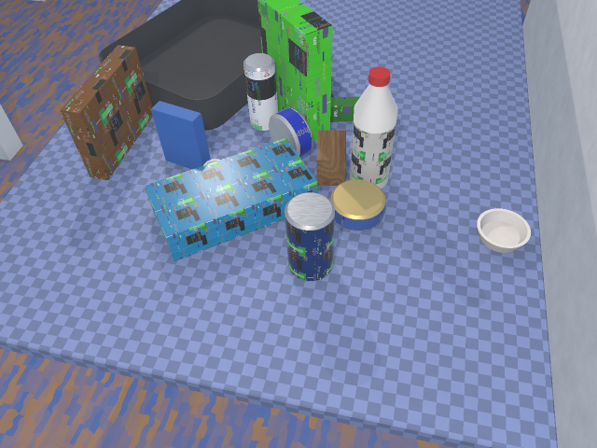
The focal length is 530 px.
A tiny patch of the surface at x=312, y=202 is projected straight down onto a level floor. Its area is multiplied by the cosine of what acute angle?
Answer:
about 0 deg
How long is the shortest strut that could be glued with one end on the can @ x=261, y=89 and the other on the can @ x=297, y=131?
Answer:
about 2.8 centimetres
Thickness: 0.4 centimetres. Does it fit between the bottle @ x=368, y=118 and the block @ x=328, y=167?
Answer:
yes
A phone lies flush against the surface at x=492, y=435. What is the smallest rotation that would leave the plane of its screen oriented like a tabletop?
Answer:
about 0 deg
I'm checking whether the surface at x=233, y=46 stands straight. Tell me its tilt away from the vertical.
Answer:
about 90 deg
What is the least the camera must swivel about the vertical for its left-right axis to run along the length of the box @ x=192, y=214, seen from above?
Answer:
about 26 deg
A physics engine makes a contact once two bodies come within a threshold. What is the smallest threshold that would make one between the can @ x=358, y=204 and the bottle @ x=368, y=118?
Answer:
about 0.8 centimetres
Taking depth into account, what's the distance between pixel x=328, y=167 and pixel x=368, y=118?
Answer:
about 11.9 centimetres
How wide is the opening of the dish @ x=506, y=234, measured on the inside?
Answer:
about 6.8 centimetres
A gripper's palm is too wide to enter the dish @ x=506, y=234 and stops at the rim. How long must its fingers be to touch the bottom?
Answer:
about 1.6 centimetres
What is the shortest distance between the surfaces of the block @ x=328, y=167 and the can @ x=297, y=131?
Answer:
about 0.9 centimetres
